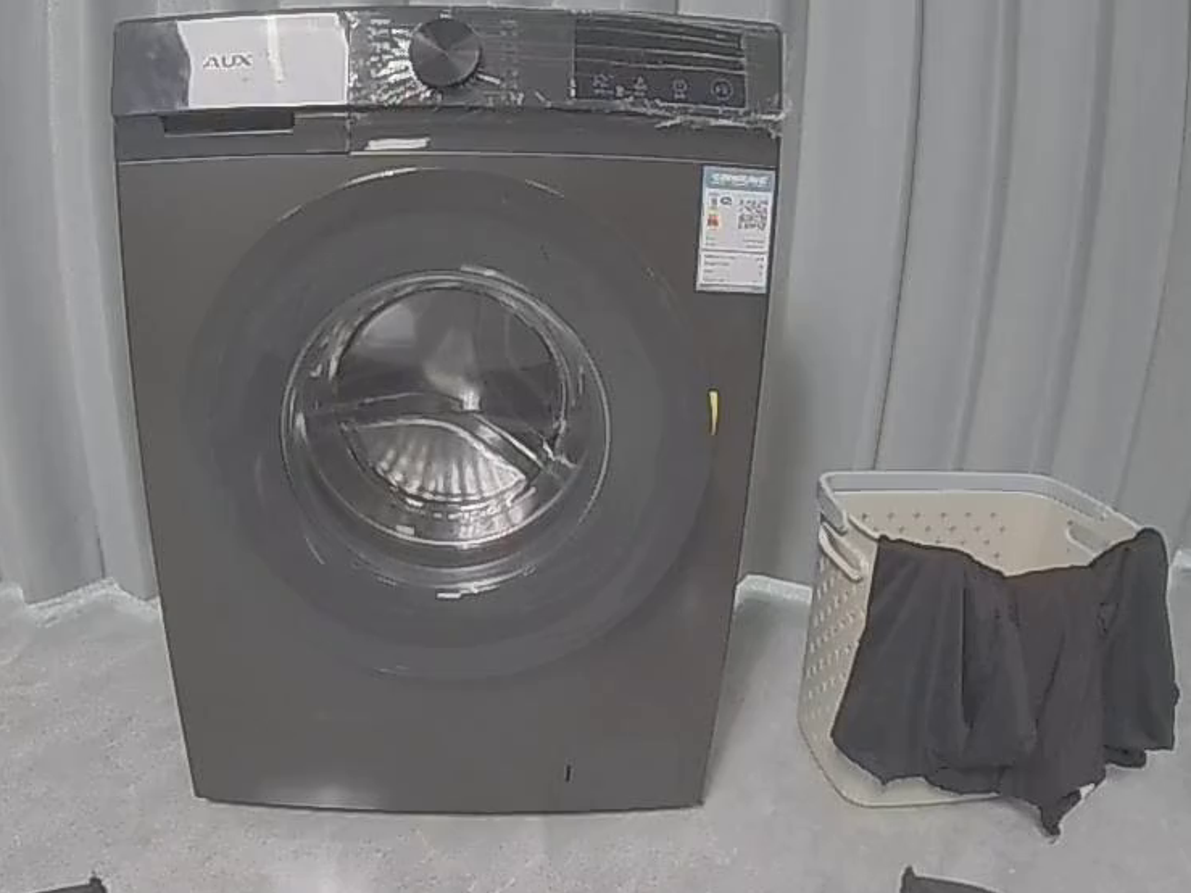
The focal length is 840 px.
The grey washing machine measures 59.6 centimeters across.
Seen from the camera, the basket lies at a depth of 106.1 centimeters.
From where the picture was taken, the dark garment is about 79.7 centimeters away.
